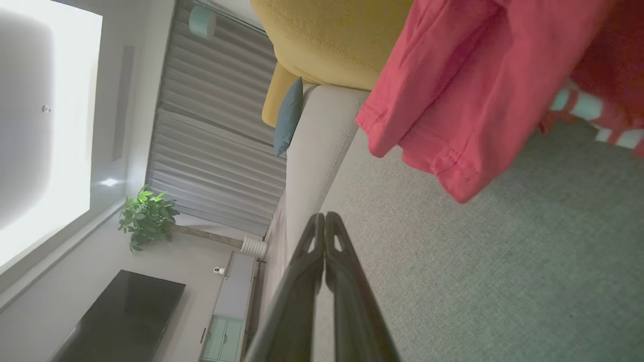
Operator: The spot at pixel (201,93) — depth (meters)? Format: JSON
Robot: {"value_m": 3.419}
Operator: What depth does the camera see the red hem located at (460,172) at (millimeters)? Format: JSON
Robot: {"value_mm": 123}
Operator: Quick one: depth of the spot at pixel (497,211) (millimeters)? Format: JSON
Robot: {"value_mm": 147}
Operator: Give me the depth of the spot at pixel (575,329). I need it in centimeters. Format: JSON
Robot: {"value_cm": 10.3}
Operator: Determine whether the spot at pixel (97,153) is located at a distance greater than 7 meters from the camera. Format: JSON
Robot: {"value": false}
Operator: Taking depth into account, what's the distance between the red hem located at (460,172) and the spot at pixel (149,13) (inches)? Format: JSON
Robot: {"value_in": 163.2}
